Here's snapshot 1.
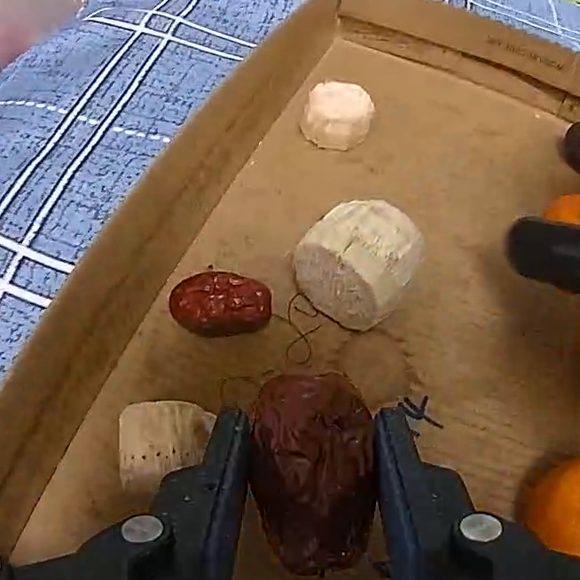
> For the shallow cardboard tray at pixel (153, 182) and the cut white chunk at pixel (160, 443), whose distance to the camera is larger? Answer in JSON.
{"result": "shallow cardboard tray"}
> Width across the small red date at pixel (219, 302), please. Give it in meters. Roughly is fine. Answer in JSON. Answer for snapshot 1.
{"result_m": 0.02}
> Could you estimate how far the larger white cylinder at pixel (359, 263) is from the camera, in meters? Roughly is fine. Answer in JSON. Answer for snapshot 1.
{"result_m": 0.15}
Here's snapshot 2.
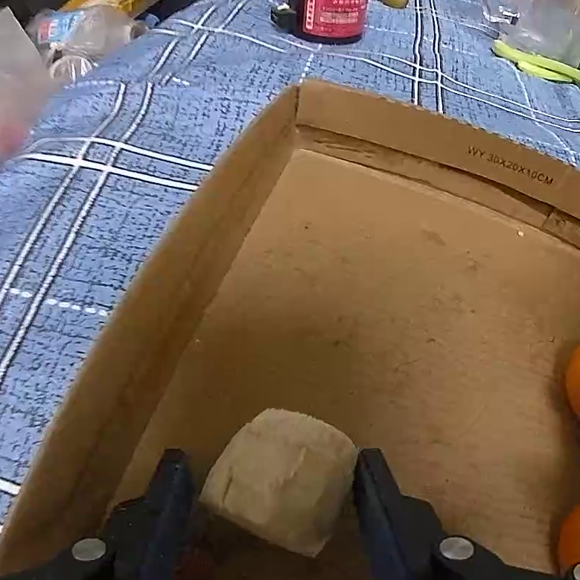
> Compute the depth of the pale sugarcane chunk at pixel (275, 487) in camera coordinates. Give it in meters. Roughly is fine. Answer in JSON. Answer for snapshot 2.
{"result_m": 0.10}
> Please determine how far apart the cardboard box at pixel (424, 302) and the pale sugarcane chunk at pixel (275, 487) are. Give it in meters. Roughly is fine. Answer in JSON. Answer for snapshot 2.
{"result_m": 0.10}
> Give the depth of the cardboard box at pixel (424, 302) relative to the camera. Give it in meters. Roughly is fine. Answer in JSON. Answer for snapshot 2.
{"result_m": 0.17}
